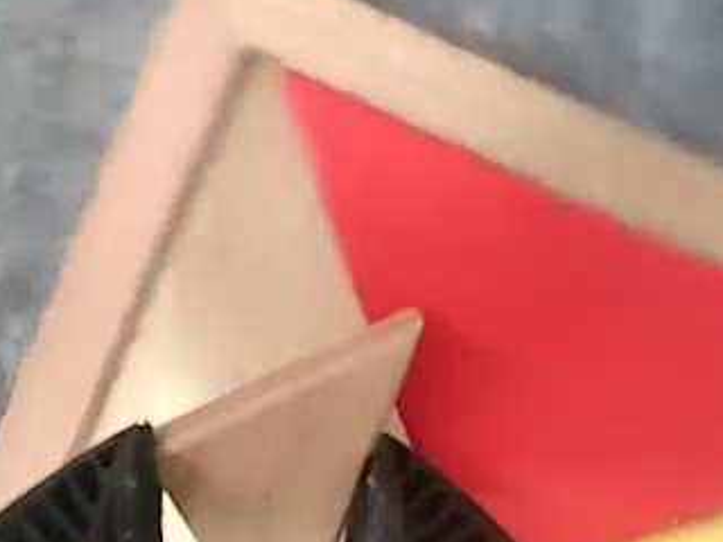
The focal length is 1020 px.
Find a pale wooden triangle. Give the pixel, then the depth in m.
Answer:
(290, 466), 0.120 m

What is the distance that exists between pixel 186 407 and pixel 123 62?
0.046 m

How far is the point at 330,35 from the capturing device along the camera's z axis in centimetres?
12.0

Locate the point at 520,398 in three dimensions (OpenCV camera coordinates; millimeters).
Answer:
(19, 15, 127)

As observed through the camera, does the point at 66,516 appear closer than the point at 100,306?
Yes

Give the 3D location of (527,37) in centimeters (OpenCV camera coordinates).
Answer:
(1.9, -2.7, 12.5)

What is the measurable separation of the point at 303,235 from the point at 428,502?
37 mm

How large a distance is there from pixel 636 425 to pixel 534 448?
0.47 inches

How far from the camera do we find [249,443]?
12.0 cm

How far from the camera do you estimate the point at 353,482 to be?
12.1 centimetres

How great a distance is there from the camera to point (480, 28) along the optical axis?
12.5 cm

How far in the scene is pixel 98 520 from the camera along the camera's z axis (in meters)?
0.107

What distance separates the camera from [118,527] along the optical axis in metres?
0.110

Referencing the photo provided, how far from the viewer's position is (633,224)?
0.123m

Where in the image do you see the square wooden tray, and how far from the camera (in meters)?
(134, 195), 0.127 meters

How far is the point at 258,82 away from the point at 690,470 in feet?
0.227

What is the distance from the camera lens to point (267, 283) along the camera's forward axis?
5.15 inches

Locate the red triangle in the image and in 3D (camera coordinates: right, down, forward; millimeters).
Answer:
[584, 373], at (26, 12, 126)
